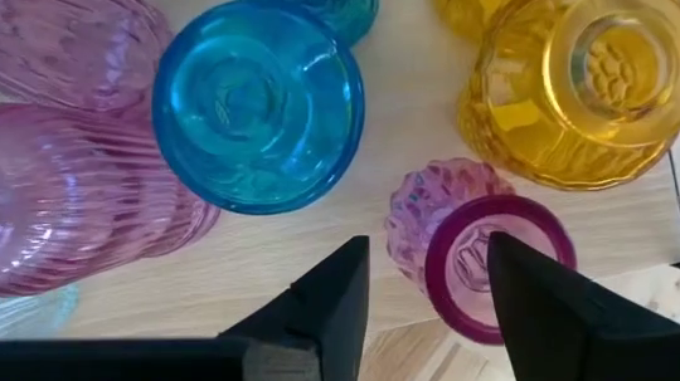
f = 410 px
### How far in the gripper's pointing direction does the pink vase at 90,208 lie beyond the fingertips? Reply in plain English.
The gripper's remaining advance to be level with the pink vase at 90,208 is 0.8 inches.

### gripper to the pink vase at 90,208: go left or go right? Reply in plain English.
The lateral correction needed for the pink vase at 90,208 is to the left.

